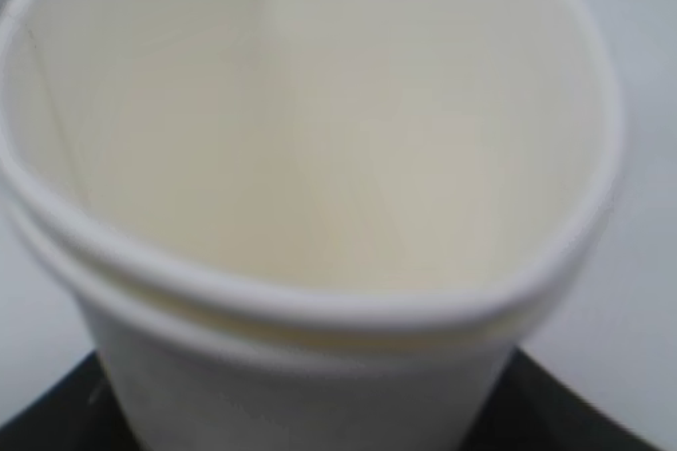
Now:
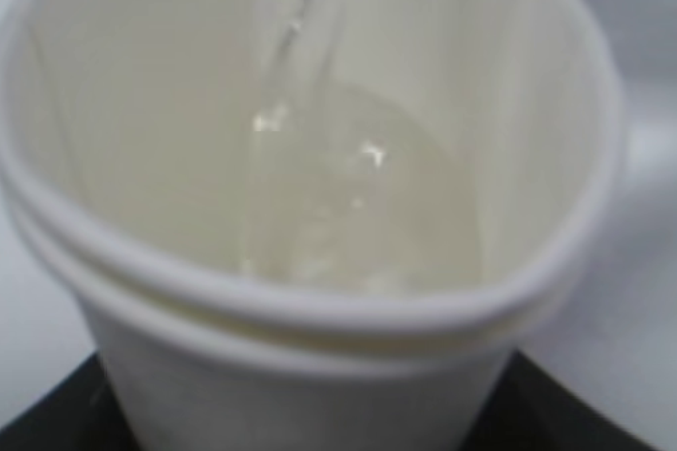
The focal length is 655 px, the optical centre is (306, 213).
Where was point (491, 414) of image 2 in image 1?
on the gripper
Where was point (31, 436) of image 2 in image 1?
on the gripper
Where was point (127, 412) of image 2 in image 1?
on the gripper
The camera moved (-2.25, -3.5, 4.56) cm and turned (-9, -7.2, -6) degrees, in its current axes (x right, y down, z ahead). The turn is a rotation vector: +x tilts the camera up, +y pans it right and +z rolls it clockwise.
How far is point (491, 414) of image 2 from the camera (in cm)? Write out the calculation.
Match in image 1: it moves with the camera, so can't triangulate
Depth ≈ 9.1 cm
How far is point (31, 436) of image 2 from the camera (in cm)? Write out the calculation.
Match in image 1: it moves with the camera, so can't triangulate
Depth ≈ 7.8 cm
